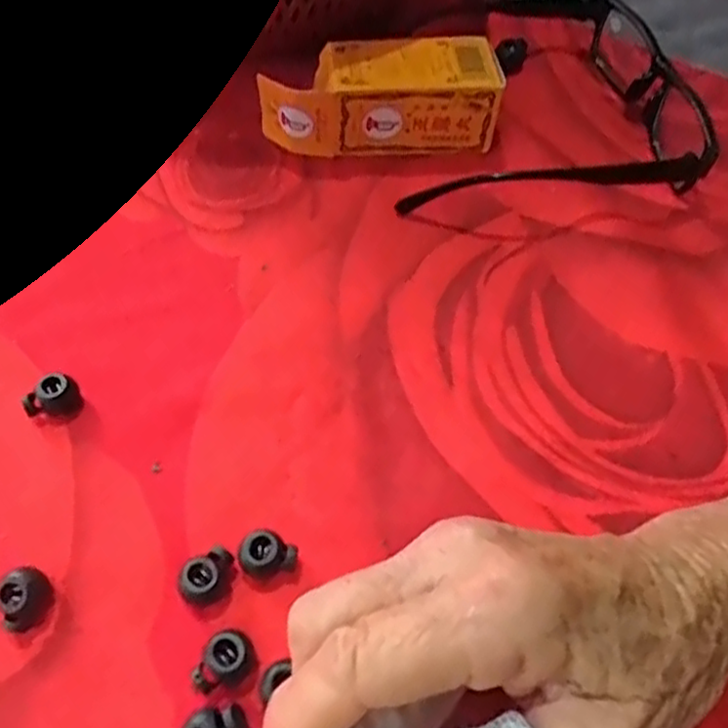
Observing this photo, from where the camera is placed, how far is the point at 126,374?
276 mm

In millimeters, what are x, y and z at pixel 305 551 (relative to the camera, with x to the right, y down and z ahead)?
(-20, 64, 241)

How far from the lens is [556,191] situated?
1.116 ft

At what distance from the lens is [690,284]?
0.312 meters

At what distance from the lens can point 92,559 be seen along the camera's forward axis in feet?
0.782

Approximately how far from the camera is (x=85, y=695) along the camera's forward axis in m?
0.220

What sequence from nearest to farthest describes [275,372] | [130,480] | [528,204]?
[130,480], [275,372], [528,204]

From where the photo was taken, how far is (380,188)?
0.340 m

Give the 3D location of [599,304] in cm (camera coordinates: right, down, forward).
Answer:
(10.0, -2.5, 30.2)

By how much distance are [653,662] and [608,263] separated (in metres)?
0.191

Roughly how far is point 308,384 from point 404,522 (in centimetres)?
6.7

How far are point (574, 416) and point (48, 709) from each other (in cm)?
20.6

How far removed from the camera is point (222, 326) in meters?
0.291

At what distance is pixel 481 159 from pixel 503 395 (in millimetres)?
136

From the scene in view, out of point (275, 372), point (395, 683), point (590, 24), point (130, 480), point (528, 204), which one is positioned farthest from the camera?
point (590, 24)

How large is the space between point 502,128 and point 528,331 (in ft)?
0.400

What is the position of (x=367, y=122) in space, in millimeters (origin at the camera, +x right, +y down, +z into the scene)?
(2, -114, 335)

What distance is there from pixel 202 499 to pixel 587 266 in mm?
190

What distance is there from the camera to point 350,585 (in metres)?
0.180

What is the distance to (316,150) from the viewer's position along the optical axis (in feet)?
1.134

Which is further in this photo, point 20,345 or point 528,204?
point 528,204

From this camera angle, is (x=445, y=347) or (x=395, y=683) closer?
(x=395, y=683)
